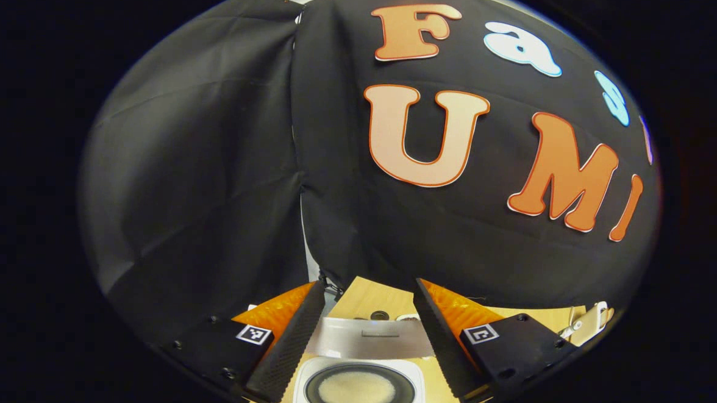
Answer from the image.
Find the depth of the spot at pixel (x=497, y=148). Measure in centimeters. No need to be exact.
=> It's roughly 36 centimeters from the lens.
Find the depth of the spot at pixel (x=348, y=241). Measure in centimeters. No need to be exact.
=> It's roughly 84 centimeters from the lens.
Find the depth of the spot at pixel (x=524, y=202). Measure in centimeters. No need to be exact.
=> It's roughly 35 centimeters from the lens.
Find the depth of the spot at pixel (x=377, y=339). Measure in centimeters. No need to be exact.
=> It's roughly 12 centimeters from the lens.
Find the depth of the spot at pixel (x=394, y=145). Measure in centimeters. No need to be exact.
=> It's roughly 53 centimeters from the lens.
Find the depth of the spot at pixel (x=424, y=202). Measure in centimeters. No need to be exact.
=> It's roughly 52 centimeters from the lens.
